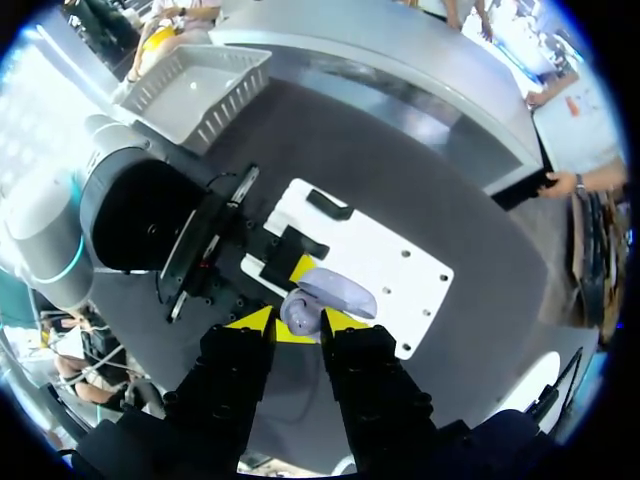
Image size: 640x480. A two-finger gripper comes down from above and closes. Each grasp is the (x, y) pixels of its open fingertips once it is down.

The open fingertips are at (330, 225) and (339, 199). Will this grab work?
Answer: Yes

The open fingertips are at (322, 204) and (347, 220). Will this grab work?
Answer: No

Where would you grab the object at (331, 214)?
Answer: [[321, 221], [335, 198]]

